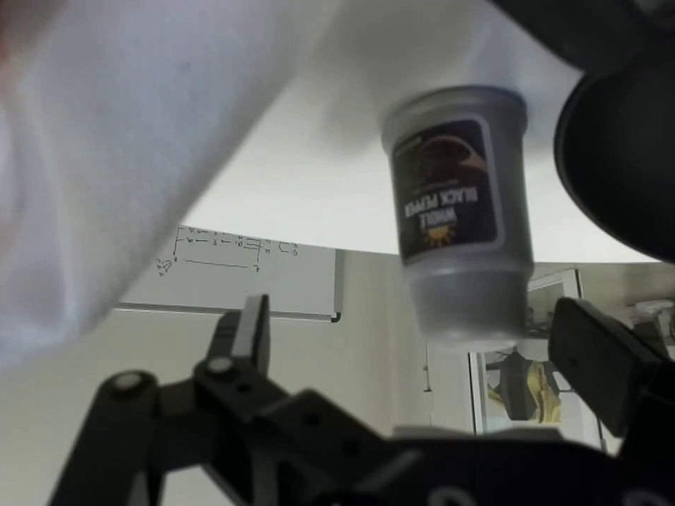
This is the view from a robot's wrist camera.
point (x=228, y=190) camera distance ... 22.2 cm
front-most of the counter seen at (x=304, y=189), the cloth seen at (x=78, y=154) ... the cloth
spatial distance the cloth seen at (x=78, y=154) to the counter seen at (x=304, y=189) ... 15.1 cm
viewer distance to the bottle seen at (x=458, y=217) ... 14.3 cm
point (x=552, y=177) camera range ... 21.6 cm
estimated 3D distance, point (x=228, y=190) to the bottle seen at (x=458, y=217) ... 11.4 cm
estimated depth of point (x=414, y=450) ... 8.7 cm
